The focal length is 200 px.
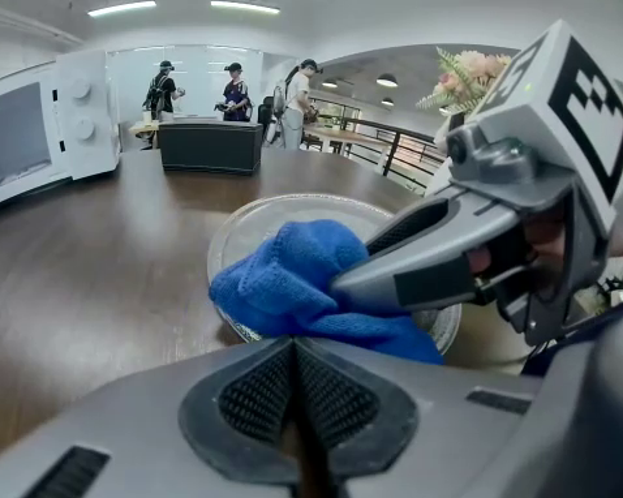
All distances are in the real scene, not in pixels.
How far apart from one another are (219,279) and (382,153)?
288.4 cm

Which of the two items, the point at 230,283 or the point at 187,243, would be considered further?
the point at 187,243

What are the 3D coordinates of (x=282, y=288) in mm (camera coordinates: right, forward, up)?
(-14, 92, -19)

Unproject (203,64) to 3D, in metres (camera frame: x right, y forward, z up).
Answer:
(-2.344, 3.006, 4.206)

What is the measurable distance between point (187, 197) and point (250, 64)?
554.6 centimetres

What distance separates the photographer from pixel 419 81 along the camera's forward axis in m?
3.25

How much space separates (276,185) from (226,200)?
109 millimetres

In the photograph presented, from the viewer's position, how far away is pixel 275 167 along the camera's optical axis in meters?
0.44

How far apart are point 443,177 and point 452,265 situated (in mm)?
330

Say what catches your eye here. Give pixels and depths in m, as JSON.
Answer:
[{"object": "plate", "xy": [226, 237], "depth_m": 0.185}, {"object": "cloth", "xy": [293, 277], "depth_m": 0.097}]

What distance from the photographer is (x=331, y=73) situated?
409.4 cm

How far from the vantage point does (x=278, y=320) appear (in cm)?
9.5

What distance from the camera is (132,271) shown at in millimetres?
133

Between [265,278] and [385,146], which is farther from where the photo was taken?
[385,146]

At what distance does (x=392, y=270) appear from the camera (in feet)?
0.29

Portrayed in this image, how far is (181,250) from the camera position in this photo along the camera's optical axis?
16.8 cm

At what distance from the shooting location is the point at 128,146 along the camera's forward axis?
288.1 cm

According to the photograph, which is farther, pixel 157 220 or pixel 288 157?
pixel 288 157
